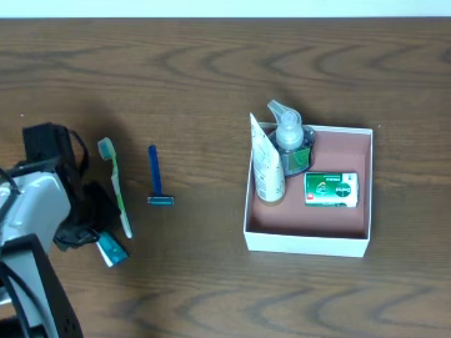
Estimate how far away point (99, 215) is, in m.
0.841
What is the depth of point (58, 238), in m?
0.835
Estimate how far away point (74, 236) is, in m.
0.837
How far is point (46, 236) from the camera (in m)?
0.584
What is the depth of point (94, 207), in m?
0.814
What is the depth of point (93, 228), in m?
0.841
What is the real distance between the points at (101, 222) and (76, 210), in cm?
10.1
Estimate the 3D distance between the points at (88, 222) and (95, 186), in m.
0.071
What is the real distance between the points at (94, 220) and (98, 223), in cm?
2.0
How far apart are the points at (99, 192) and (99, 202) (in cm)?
1.5
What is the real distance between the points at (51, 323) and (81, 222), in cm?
34.5
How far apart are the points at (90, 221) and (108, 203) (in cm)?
4.7
